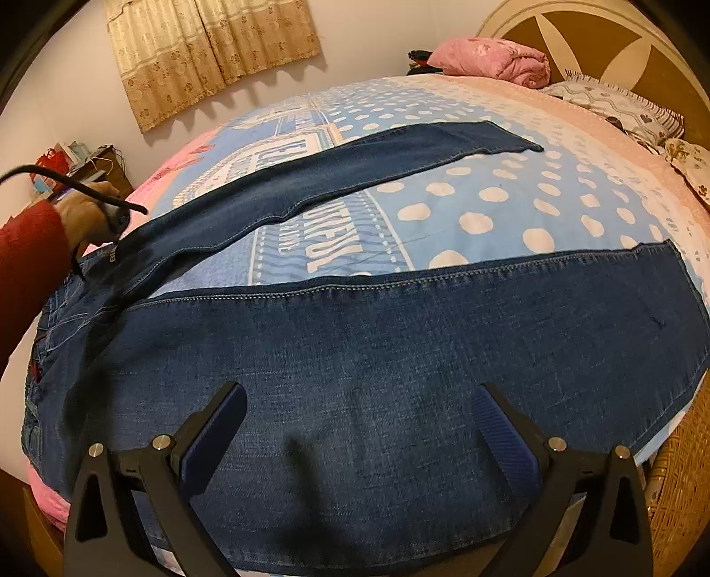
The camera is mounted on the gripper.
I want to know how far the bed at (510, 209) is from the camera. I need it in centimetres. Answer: 20.4
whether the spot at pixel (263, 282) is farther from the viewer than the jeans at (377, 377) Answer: yep
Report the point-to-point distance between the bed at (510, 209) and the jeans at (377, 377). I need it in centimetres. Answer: 18.7
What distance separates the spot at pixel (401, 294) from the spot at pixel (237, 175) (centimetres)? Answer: 37.1
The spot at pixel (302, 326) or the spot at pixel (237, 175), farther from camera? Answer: spot at pixel (237, 175)
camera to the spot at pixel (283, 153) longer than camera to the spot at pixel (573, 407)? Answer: yep
